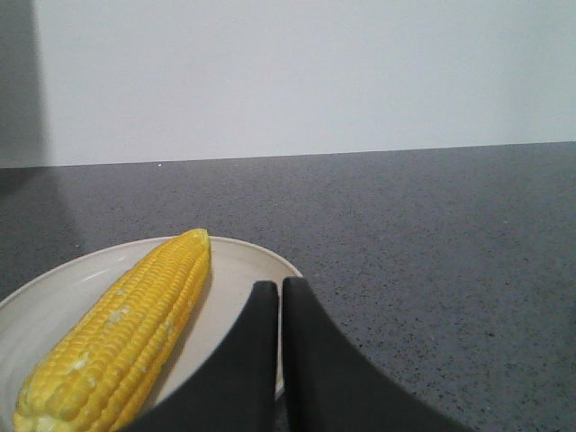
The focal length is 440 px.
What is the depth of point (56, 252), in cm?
38.0
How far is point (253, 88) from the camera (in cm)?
60.9
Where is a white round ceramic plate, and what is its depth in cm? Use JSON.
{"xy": [39, 314], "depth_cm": 28.4}
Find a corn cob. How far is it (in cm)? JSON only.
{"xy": [91, 386], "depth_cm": 19.4}
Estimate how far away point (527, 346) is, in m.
0.259
